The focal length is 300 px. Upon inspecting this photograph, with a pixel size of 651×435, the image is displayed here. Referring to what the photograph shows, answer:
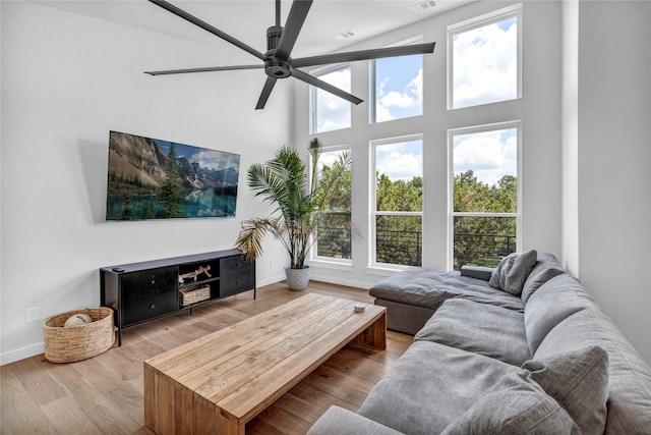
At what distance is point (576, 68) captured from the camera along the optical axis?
255 centimetres

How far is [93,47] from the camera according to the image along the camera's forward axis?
2986 mm

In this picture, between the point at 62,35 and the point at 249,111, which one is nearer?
the point at 62,35

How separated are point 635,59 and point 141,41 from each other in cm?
460

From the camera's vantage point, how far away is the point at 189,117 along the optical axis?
151 inches

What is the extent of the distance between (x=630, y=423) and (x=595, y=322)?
26.9 inches

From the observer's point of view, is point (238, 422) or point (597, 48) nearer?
point (238, 422)

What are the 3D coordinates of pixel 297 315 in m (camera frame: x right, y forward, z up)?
(-0.23, 2.45, -0.80)

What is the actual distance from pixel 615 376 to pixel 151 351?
10.4ft

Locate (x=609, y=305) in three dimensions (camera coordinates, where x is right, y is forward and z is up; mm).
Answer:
(2255, 2367, -694)

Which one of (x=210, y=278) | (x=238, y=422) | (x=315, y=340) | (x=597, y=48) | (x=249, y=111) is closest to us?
(x=238, y=422)

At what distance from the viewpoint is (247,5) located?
127 inches

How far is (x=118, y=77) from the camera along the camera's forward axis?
10.4 feet

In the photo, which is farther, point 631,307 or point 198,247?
point 198,247

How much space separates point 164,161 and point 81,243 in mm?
1176

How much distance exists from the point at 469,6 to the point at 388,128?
1.75 meters

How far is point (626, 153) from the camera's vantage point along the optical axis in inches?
90.4

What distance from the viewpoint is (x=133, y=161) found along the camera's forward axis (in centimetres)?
319

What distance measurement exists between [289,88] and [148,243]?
3.55m

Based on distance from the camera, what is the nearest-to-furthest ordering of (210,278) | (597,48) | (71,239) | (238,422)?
1. (238,422)
2. (597,48)
3. (71,239)
4. (210,278)

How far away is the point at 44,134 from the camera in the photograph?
8.86 feet

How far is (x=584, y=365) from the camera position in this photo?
35.5 inches

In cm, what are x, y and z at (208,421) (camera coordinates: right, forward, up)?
(-55, 139, -95)
